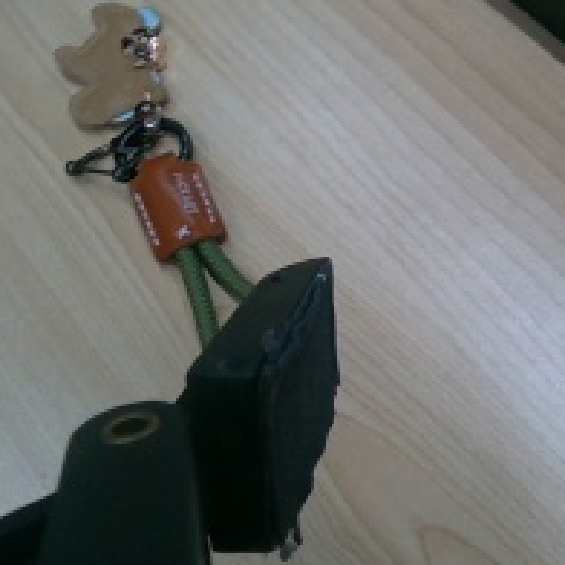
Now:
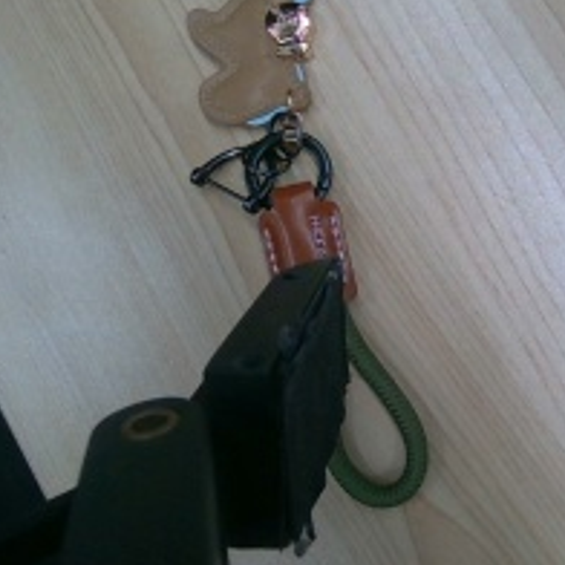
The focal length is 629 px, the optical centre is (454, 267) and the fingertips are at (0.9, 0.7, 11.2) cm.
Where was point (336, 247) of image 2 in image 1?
[201, 197]
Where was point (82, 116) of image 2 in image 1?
out of view
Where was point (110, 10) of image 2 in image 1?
out of view
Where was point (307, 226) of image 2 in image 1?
[171, 183]
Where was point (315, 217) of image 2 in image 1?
[178, 174]
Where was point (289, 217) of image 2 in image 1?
[156, 180]
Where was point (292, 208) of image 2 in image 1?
[158, 173]
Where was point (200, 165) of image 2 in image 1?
[74, 160]
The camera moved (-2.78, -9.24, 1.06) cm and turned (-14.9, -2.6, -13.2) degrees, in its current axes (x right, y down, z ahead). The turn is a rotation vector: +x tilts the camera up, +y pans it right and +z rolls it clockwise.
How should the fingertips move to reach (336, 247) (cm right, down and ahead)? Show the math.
Match in image 1: (201, 197)
Lens distortion: small
With the camera's turn undone = (201, 197) rotated by (14.9, 2.6, 13.2) degrees = (259, -32)
Parallax in y = -32 - 247 = -279 px
Pixels from centre = -32 - 267 = -299 px
Depth = (focal length * move down - pixels from centre * move ahead) / parallax = (629 * (-9.24) - (-299) * 1.06) / (-279) = (-5811.96 - (-316.94)) / (-279) = -5495.02 / (-279) = 19.7 cm
Right of the camera = (x - centre x) * depth / focal length = (336 - 454) * 19.7 / 629 = -3.7 cm
Down from the camera = (y - centre y) * depth / focal length = (247 - 267) * 19.7 / 629 = -0.6 cm
Offset = (right, down, depth) - fingertips = (-3.7, -0.6, 19.7) - (0.9, 0.7, 11.2) = (-4.6, -1.3, 8.5) cm
Is that point where the fingertips would close? no
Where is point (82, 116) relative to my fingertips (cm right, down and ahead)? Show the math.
Match in image 1: out of view, so can't triangulate
Depth ≈ 20.7 cm
Right of the camera ≈ -12.4 cm
Down from the camera ≈ -5.0 cm
Offset = (right, down, depth) - fingertips = (-12.4, -5.0, 20.7) - (0.9, 0.7, 11.2) = (-13.3, -5.7, 9.5) cm
Is that point where the fingertips would close? no
